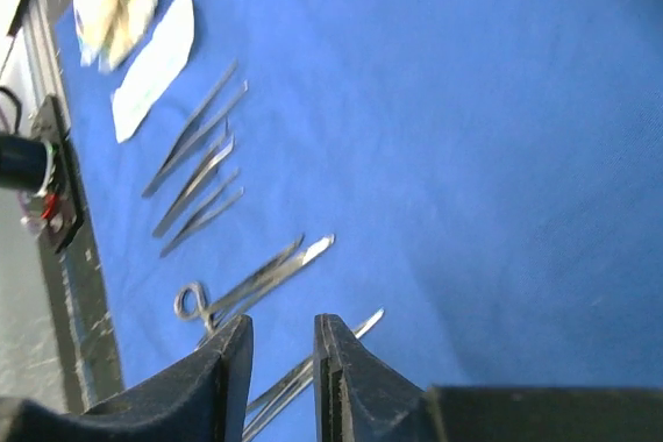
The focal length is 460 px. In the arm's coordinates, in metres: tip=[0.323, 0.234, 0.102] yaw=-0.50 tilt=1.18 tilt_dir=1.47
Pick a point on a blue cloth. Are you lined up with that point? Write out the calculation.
Blue cloth: pixel (477, 135)
Going straight down, the gripper lands at: (410, 325)
Error right in the image ≈ 0.037 m
Error up in the image ≈ 0.081 m
Image right, in the arm's axes = (cos(yaw), sin(yaw)) = (cos(-0.50), sin(-0.50)) = (0.878, -0.479)
Image up, in the arm's axes = (-sin(yaw), cos(yaw)) = (0.479, 0.878)
Move = error right × image right + error up × image up = 0.037 × (0.878, -0.479) + 0.081 × (0.479, 0.878) = (0.071, 0.053) m
Goal = tip + move = (0.323, 0.234) + (0.071, 0.053) = (0.394, 0.287) m
Distance to move = √(0.071² + 0.053²) = 0.089 m
Lined up (within 0.02 m)? 0.089 ≥ 0.02, so no
